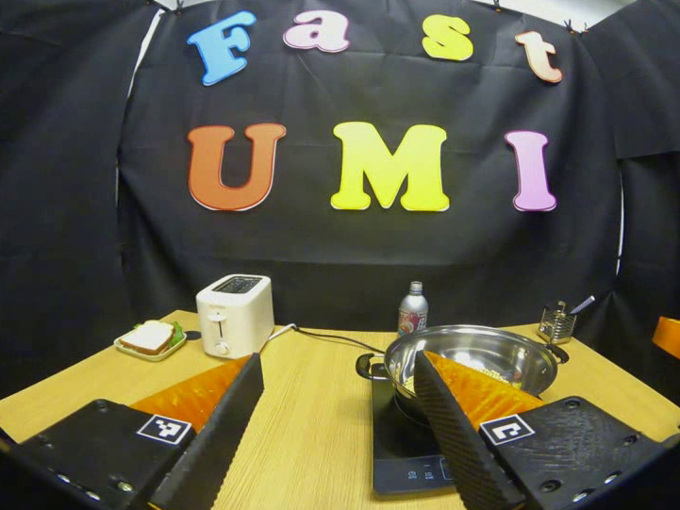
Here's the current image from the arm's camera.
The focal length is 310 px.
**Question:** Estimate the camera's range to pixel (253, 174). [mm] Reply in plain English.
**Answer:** Estimated at 861 millimetres.

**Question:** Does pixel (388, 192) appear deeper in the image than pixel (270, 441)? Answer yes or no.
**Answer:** Yes.

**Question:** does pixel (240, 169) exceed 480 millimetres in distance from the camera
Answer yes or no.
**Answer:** Yes.

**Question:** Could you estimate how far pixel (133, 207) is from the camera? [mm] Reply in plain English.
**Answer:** Its depth is about 839 millimetres.

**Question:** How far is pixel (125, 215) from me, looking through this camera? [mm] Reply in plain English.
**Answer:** Around 830 millimetres.

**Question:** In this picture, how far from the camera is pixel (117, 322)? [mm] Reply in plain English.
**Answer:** Depth: 785 millimetres.

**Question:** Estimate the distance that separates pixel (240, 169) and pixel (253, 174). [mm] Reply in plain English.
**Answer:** 46 millimetres

